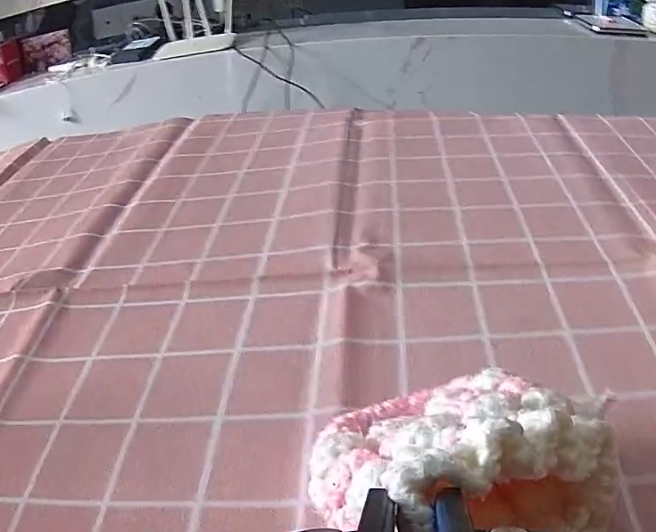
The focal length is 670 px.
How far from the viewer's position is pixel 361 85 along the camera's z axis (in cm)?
149.9

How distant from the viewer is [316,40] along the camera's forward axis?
4.846 feet

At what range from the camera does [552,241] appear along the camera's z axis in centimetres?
36.2

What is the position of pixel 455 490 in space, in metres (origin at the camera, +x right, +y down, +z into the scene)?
(0.026, 0.047, 0.132)

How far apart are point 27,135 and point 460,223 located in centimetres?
150.7

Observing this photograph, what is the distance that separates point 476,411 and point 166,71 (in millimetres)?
1498

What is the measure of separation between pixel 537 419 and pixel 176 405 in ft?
0.57

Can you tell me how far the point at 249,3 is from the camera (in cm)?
161.3

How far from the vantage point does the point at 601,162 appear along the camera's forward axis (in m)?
0.46

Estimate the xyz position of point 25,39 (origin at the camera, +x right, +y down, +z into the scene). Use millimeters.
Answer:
(-887, -670, 1715)

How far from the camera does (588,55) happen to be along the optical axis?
141.7cm

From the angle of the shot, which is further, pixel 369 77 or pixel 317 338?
pixel 369 77

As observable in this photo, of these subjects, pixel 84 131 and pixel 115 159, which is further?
pixel 84 131

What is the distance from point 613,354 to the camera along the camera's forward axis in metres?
0.27

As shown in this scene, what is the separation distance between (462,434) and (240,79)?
57.58 inches

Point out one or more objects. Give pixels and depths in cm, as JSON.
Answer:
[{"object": "white TV console", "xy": [330, 65], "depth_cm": 147.9}, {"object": "pink checked tablecloth", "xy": [152, 306], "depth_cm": 34.9}]

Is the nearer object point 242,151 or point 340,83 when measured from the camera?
point 242,151

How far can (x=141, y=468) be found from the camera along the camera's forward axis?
244 mm
